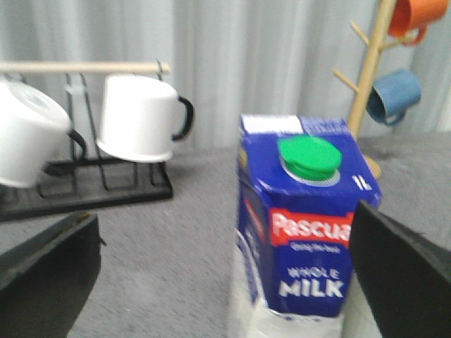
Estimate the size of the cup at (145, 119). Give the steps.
True size ≈ 12.6 cm
Edges: (102, 113), (191, 126)
Size in the image = √((191 − 102)² + (126 − 113)²) = 90 px
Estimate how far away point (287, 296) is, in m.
0.203
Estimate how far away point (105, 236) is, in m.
0.423
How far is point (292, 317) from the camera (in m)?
0.209
